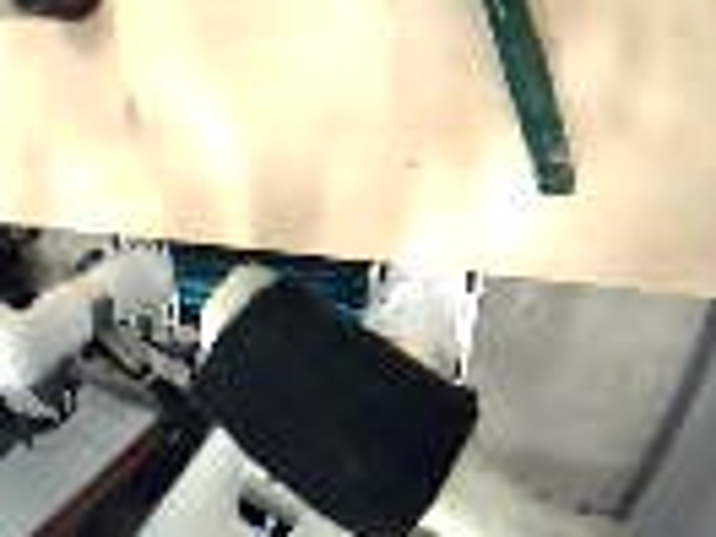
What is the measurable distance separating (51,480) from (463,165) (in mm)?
1988

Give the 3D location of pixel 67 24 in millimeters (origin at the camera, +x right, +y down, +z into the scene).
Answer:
(-413, -373, 442)

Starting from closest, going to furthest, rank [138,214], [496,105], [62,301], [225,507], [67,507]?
[225,507] < [496,105] < [62,301] < [138,214] < [67,507]

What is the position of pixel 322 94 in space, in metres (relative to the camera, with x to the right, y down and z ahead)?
(-0.031, -0.184, 0.415)

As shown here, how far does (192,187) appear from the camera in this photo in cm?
49.7

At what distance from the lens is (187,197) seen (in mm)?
505

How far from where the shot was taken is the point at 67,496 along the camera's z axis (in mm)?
1299

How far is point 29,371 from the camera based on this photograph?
375 millimetres

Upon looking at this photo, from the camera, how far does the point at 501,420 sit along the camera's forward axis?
4.362ft

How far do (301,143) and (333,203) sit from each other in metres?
0.076

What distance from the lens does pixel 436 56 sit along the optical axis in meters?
0.376

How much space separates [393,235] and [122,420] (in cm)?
191.3

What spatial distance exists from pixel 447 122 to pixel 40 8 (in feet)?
1.677

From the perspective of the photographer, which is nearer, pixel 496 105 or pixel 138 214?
pixel 496 105

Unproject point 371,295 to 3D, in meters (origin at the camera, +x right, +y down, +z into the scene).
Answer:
(0.018, 0.035, 0.534)

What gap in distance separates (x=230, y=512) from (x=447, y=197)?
0.345 metres

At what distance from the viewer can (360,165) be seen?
0.436 meters

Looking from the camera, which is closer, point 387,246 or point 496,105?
point 496,105

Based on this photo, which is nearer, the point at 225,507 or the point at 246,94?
the point at 225,507

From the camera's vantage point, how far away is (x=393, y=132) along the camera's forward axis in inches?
16.32

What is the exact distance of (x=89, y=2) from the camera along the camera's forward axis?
40.4 centimetres

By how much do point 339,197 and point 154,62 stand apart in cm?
29.9

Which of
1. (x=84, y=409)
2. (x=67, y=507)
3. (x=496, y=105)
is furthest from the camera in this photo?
(x=84, y=409)
